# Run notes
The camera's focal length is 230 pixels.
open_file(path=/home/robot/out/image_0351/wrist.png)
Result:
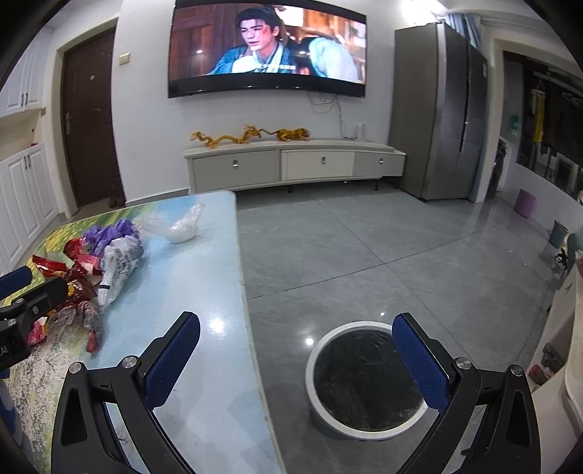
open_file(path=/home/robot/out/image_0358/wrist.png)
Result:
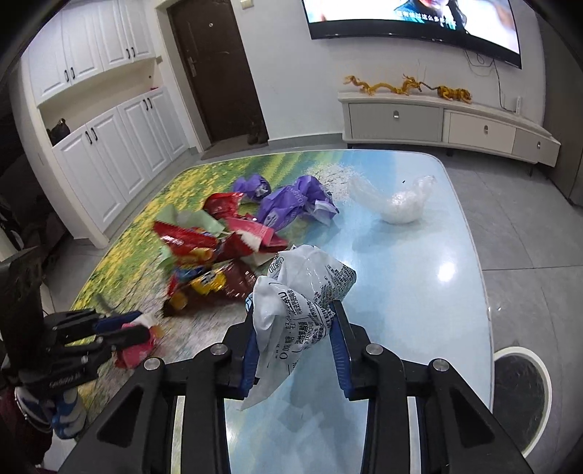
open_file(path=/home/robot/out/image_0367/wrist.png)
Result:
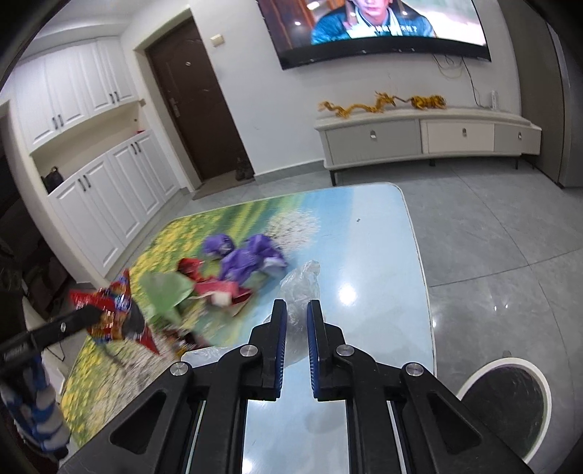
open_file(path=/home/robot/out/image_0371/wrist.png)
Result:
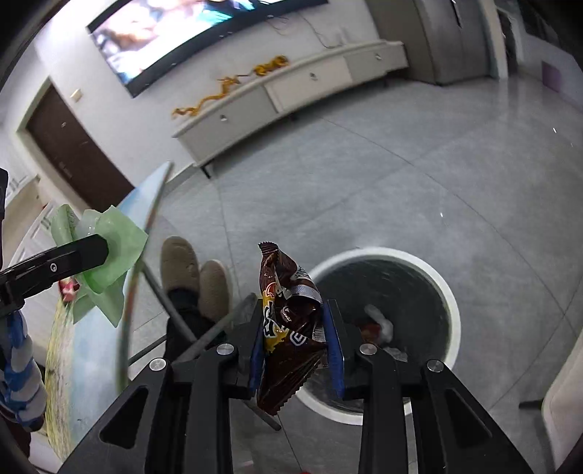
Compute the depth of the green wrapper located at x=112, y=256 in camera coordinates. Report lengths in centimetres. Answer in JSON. {"estimate_cm": 9.8}
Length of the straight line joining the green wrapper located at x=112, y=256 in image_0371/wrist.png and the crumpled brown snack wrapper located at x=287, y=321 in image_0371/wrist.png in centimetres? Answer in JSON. {"estimate_cm": 10.4}
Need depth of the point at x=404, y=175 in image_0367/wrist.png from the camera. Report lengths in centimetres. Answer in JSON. {"estimate_cm": 126.3}
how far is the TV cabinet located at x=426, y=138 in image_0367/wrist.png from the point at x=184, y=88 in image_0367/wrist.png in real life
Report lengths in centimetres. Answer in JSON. {"estimate_cm": 233.2}
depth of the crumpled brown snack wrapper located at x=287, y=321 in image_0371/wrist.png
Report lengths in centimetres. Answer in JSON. {"estimate_cm": 9.3}
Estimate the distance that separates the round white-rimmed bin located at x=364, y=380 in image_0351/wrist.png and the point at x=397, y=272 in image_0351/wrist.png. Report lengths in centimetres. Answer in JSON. {"estimate_cm": 62.0}
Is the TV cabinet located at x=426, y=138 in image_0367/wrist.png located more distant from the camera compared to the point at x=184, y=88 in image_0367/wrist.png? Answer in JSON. {"estimate": false}
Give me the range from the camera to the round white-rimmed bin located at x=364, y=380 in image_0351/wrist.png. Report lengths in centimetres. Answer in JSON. {"estimate_cm": 45.8}
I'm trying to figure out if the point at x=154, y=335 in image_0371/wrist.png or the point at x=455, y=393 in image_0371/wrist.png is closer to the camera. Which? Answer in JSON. {"estimate": "point at x=455, y=393 in image_0371/wrist.png"}
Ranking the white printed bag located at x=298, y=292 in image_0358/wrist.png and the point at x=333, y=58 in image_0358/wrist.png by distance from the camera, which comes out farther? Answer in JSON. {"estimate": "point at x=333, y=58 in image_0358/wrist.png"}
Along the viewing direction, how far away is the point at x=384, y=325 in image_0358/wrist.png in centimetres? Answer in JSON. {"estimate_cm": 15.3}
